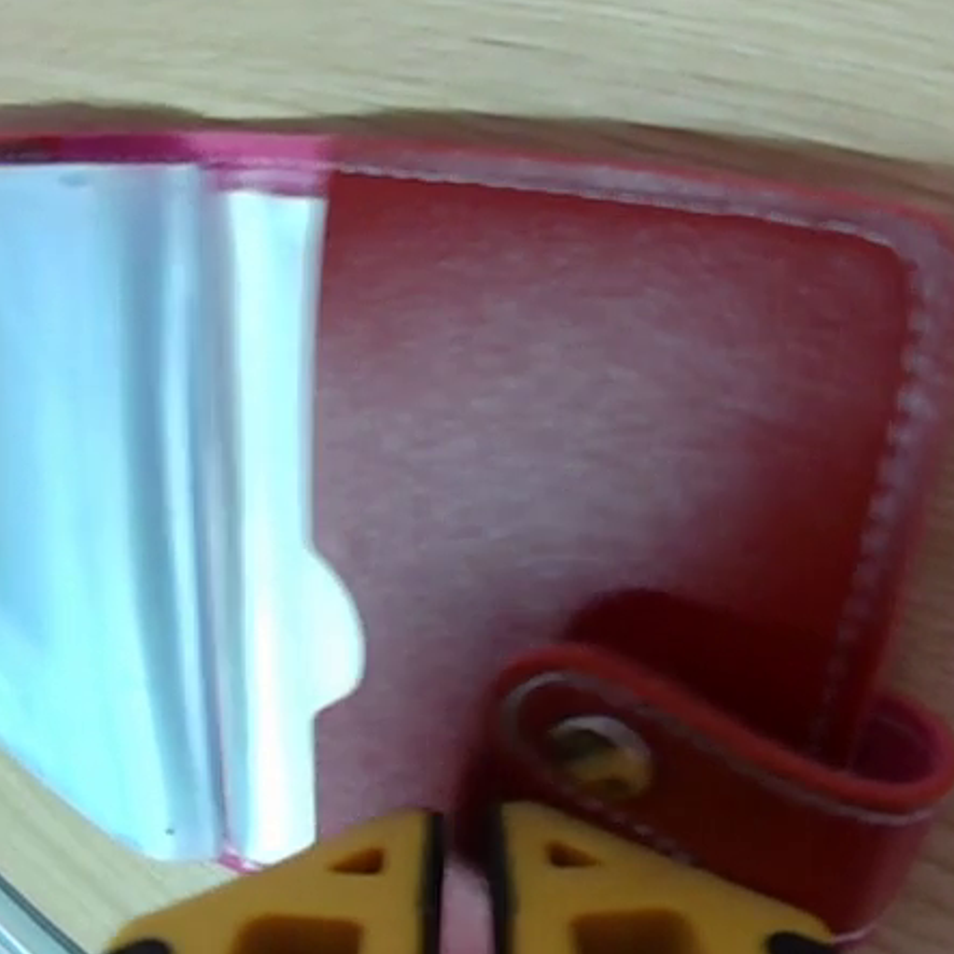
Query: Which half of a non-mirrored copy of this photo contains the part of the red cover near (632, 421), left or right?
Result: Right
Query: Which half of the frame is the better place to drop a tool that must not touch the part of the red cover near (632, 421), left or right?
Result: Left
